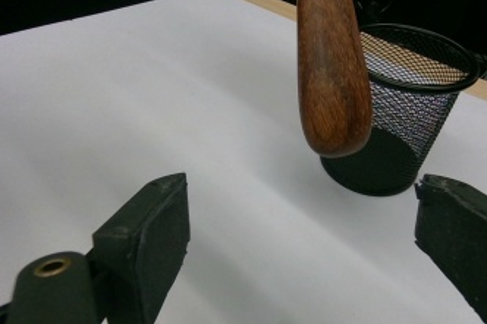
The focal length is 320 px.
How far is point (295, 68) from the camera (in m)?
0.376
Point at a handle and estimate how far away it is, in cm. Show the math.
Location: (333, 78)
Edge pixels: (298, 76), (367, 76)
Apparent size = 367 - 298 = 69 px
True size ≈ 2.7 cm
Distance from the camera = focal length · true size / apparent size = 320 · 2.7 / 69 = 12.5 cm
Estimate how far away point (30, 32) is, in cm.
40.0
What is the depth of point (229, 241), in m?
0.213
